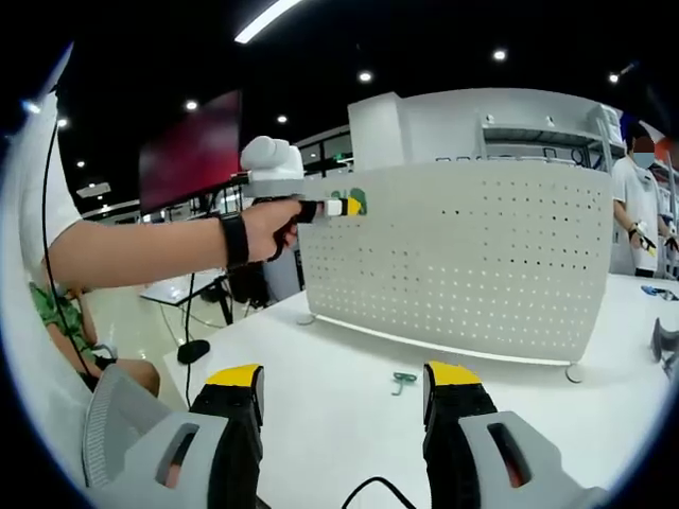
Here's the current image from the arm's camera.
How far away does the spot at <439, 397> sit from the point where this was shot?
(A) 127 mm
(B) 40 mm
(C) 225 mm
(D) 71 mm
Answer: (D) 71 mm
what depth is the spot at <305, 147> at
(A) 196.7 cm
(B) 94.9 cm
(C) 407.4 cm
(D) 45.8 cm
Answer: (C) 407.4 cm
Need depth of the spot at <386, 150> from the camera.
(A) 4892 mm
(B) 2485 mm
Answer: (B) 2485 mm
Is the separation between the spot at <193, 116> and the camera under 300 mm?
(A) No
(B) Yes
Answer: (A) No
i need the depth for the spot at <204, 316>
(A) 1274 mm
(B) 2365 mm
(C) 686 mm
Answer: (B) 2365 mm
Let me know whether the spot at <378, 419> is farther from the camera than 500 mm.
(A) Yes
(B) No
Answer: (B) No
